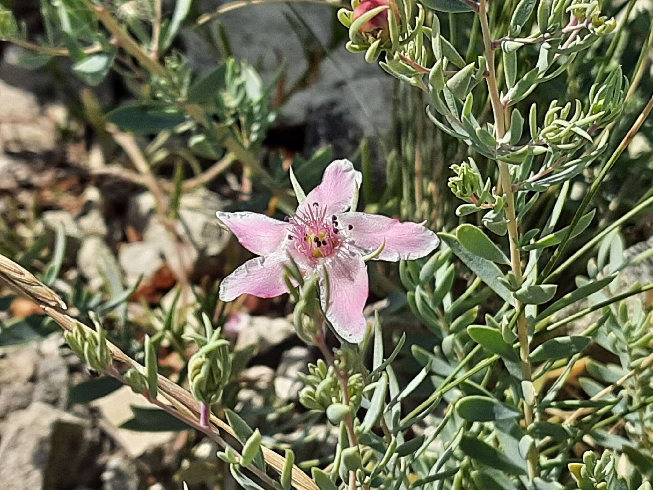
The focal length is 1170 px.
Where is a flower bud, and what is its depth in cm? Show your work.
Location: (209, 370)
Endpoints: (201, 402), (219, 329)
Size in the image = sqrt((219 - 201)^2 + (402 - 329)^2) = 75 px
Physical size ≈ 1.2 cm
Distance = focal length * physical size / size in the image = 1170 * 1.2 / 75 = 18.7 cm
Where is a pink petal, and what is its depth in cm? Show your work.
Location: (392, 234)
Endpoints: (339, 223), (436, 247)
Size in the image = sqrt((436 - 339)^2 + (247 - 223)^2) = 100 px
Physical size ≈ 1.6 cm
Distance = focal length * physical size / size in the image = 1170 * 1.6 / 100 = 18.7 cm
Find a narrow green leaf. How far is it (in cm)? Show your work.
Location: (575, 296)
Endpoints: (535, 319), (616, 274)
Size in the image = sqrt((616 - 535)^2 + (319 - 274)^2) = 93 px
Physical size ≈ 1.6 cm
Distance = focal length * physical size / size in the image = 1170 * 1.6 / 93 = 20.1 cm
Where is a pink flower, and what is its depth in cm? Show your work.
Location: (322, 248)
Endpoints: (224, 278), (436, 236)
Size in the image = sqrt((436 - 224)^2 + (278 - 236)^2) = 216 px
Physical size ≈ 3.6 cm
Distance = focal length * physical size / size in the image = 1170 * 3.6 / 216 = 19.5 cm
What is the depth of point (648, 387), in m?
0.24
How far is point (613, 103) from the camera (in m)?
0.19
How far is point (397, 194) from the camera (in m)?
0.30
